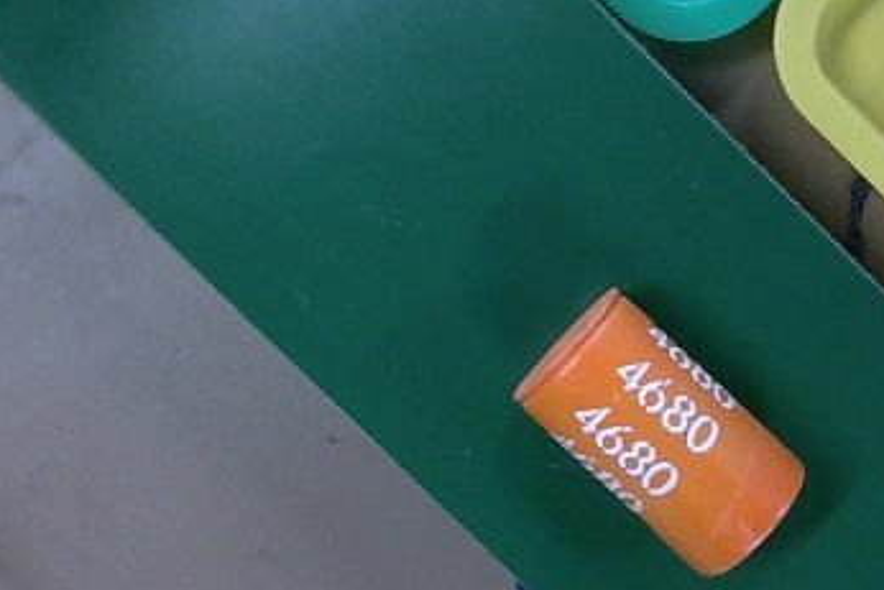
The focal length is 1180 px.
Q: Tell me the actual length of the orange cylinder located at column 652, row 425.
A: 8.4 cm
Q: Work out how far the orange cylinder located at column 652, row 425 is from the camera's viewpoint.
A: 34.3 cm
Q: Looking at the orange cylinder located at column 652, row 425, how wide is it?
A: 4.4 cm
